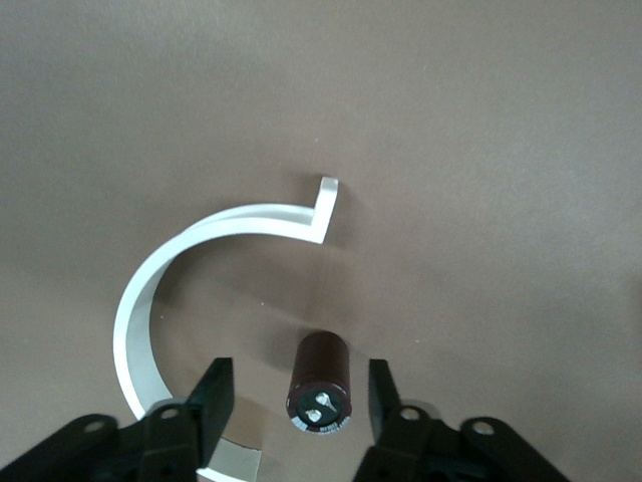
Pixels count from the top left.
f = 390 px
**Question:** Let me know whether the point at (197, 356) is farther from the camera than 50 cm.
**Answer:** No

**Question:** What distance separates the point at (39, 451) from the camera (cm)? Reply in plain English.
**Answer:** From the viewpoint of this photo, the point at (39, 451) is 9.6 cm away.

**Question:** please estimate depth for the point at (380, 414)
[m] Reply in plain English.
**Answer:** From the lens, the point at (380, 414) is about 0.126 m away.

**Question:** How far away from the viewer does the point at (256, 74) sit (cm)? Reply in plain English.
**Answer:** The point at (256, 74) sits 17.7 cm from the camera.

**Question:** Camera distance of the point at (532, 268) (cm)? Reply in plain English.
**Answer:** The point at (532, 268) is at a depth of 19.4 cm.

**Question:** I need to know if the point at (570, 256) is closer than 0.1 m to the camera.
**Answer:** No

